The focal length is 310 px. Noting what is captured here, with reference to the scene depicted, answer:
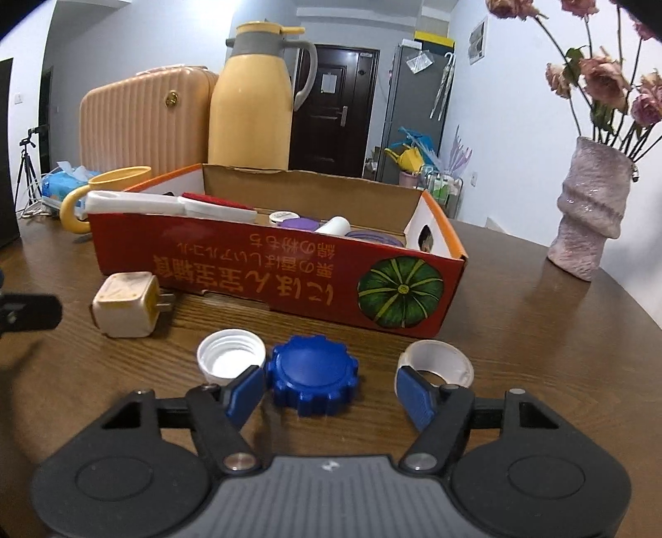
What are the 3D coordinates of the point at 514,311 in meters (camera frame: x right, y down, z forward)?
(0.194, 0.013, 0.288)

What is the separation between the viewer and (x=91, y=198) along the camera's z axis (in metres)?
0.156

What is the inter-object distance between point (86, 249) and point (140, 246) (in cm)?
16.7

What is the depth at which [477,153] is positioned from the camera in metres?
1.569

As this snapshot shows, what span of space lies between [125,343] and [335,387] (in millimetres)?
152

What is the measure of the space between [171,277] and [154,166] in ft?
1.114

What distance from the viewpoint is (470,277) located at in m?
0.340

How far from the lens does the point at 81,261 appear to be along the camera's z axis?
0.268m

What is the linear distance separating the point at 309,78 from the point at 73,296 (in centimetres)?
44.1

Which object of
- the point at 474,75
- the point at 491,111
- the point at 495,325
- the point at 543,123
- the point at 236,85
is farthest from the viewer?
the point at 474,75

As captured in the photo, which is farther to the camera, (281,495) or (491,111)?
(491,111)

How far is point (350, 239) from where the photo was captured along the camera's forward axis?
0.632ft

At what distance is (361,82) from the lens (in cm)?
365.3

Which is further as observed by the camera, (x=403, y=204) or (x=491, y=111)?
(x=491, y=111)

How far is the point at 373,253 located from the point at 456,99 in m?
2.676

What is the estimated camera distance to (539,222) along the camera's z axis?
2.920 feet

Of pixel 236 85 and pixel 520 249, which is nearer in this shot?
pixel 236 85

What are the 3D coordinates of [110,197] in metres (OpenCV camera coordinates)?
(-0.156, -0.071, 0.167)

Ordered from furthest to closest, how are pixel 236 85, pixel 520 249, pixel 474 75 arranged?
pixel 474 75 → pixel 520 249 → pixel 236 85

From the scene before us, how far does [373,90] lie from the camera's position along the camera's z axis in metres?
3.688

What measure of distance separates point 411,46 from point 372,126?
1.905 meters

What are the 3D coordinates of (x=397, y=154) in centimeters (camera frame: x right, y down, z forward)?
(59.2, -130.1, 252.1)

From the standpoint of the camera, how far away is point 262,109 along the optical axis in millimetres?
396
